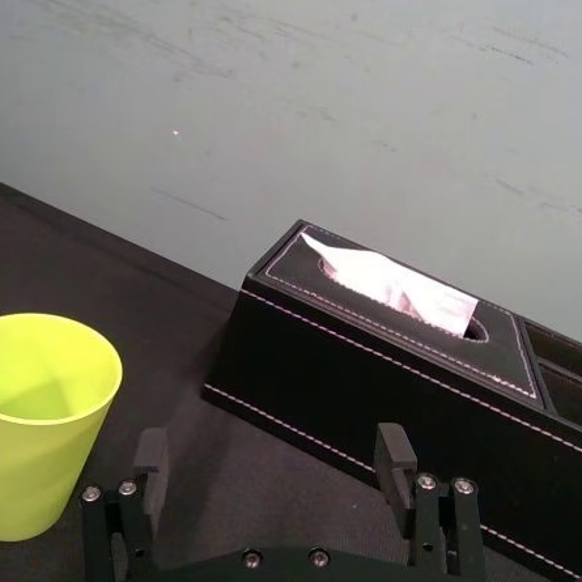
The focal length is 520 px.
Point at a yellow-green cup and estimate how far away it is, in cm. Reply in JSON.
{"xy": [34, 378], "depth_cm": 23.1}
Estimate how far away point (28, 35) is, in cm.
73.4
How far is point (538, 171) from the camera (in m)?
0.577
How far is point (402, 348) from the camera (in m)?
0.274
